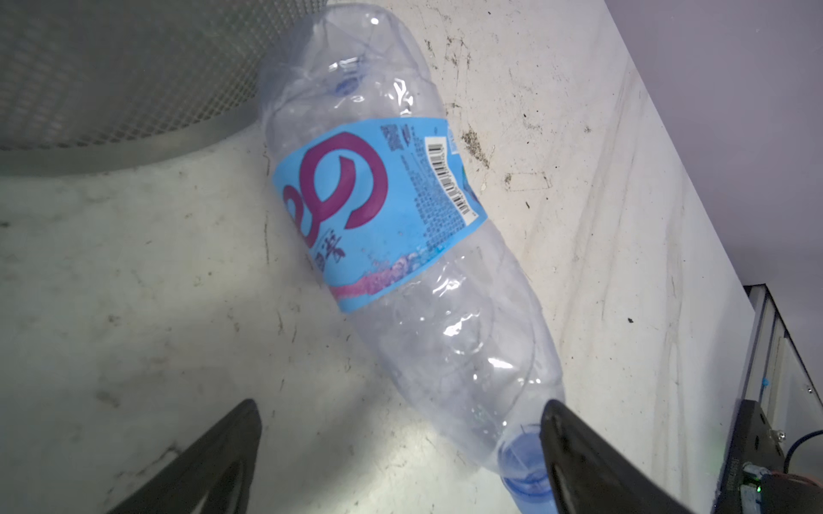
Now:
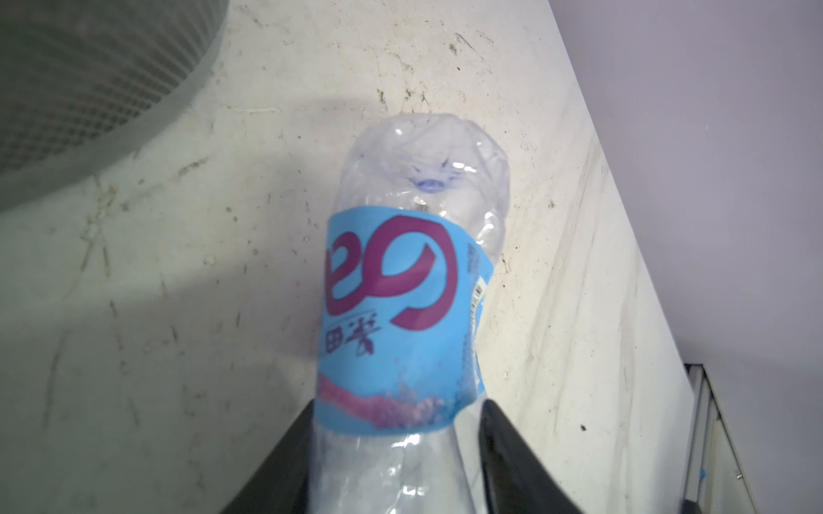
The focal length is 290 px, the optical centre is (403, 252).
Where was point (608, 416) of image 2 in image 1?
[656, 315]
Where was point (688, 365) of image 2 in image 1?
[749, 286]
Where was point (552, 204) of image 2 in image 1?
[588, 129]
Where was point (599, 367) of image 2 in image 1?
[644, 273]
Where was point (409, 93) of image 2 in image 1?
[450, 39]
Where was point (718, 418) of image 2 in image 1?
[785, 335]
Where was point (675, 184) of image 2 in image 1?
[724, 99]
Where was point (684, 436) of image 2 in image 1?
[742, 345]
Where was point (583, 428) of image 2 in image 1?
[630, 321]
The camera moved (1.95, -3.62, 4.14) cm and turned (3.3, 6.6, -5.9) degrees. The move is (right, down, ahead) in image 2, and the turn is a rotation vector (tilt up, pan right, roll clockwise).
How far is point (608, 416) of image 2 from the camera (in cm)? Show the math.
In image 1: (656, 315)
Lens distortion: small, but non-square pixels can throw off triangulation
Estimated depth ≈ 23.6 cm
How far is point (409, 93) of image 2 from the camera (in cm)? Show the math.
In image 1: (450, 39)
Lens distortion: small, but non-square pixels can throw off triangulation
Estimated depth ≈ 17.8 cm
